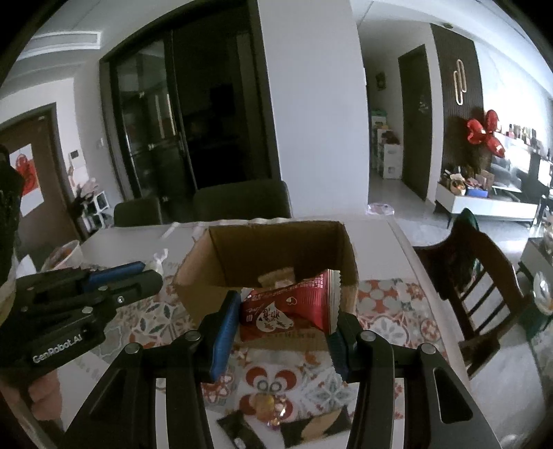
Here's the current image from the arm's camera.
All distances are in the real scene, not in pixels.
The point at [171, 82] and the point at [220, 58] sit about 419 millimetres from each other.
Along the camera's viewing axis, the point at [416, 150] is 2351 millimetres out.
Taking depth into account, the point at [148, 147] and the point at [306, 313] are 1999 millimetres apart.
